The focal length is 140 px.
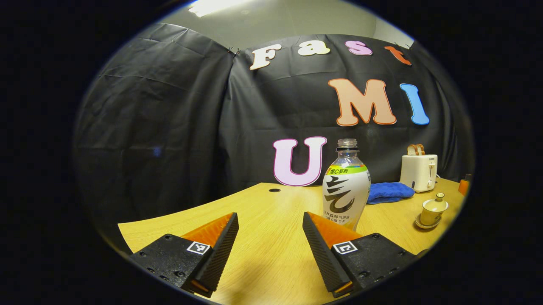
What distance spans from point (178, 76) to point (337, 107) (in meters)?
0.993

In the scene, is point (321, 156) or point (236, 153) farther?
point (236, 153)

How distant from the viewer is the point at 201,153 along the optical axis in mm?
724

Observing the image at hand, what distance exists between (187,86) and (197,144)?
44.0 centimetres

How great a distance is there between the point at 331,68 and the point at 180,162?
1.097 metres

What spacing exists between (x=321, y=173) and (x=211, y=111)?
2.668 feet

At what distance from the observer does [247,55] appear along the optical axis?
91.9 centimetres

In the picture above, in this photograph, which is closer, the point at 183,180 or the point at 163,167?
the point at 163,167

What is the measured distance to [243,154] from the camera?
0.862 metres

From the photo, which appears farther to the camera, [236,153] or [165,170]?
[236,153]

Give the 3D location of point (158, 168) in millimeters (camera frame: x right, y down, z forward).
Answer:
(-576, 77, 503)

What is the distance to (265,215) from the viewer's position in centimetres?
35.7

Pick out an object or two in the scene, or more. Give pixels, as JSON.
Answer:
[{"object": "capless water bottle", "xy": [345, 186]}, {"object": "lidded teacup", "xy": [432, 209]}]

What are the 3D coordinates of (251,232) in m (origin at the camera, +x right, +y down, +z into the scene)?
(-0.049, 0.203, 0.263)

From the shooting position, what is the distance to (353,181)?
14.5 cm

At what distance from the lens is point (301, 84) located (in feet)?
2.433

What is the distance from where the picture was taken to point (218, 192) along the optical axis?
2.612 feet

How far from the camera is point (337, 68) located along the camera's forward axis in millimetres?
623
